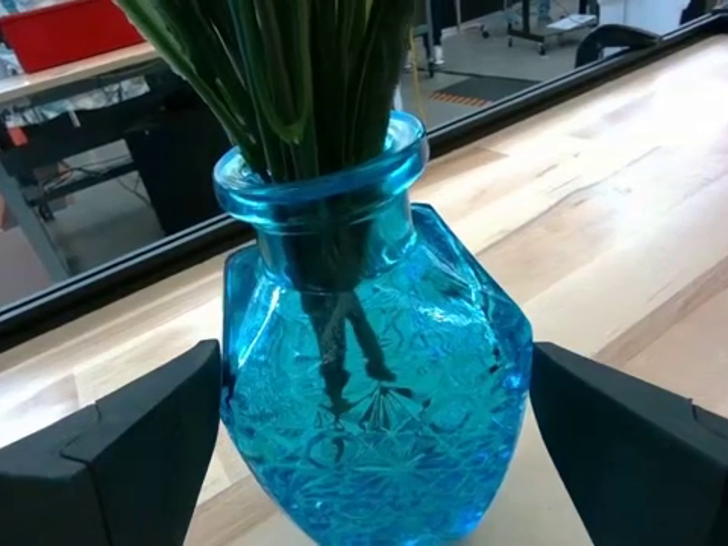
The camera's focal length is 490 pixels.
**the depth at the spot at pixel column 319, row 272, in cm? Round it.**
The camera is 9 centimetres from the spot at pixel column 319, row 272.

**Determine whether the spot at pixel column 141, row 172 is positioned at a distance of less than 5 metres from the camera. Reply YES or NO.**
YES

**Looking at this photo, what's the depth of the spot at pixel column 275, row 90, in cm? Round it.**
Estimated at 8 centimetres.

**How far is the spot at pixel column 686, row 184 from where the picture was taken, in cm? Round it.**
Depth: 32 centimetres.

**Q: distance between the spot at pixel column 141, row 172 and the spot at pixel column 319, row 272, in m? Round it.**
Just about 2.36 metres.

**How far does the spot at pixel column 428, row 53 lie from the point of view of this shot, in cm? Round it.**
I'd estimate 408 centimetres.

